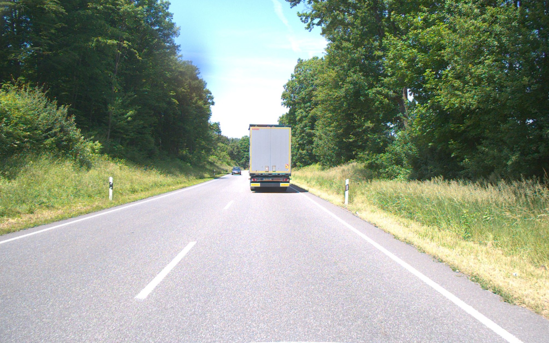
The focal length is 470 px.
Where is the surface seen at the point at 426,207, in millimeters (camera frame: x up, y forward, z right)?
(-1036, 14138, 4568)

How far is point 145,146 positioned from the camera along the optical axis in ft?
194

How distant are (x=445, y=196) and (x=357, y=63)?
17097 mm

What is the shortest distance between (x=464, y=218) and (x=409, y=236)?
2134 mm

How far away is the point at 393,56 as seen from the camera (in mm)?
19800

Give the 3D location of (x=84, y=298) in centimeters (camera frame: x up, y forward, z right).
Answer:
(-140, 552, -221)

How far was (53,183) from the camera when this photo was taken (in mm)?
22640

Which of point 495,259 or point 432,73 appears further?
point 432,73

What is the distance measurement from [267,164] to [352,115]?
26384mm

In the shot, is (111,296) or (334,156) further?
(334,156)

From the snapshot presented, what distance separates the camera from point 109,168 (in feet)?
109

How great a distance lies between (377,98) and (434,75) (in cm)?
835

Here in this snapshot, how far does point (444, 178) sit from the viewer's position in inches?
761

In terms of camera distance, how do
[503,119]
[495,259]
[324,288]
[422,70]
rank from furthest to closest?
[422,70] > [503,119] > [495,259] > [324,288]

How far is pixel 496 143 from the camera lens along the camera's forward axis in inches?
598

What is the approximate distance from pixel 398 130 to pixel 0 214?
23093 mm

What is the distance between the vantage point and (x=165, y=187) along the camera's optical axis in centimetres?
3260

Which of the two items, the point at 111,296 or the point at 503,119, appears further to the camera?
the point at 503,119

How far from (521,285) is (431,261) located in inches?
75.8

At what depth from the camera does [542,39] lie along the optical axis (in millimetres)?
12189

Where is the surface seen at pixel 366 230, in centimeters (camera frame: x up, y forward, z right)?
(-139, 1160, 226)

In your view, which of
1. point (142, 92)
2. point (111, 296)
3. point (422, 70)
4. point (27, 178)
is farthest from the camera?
point (142, 92)

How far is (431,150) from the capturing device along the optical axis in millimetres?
21498
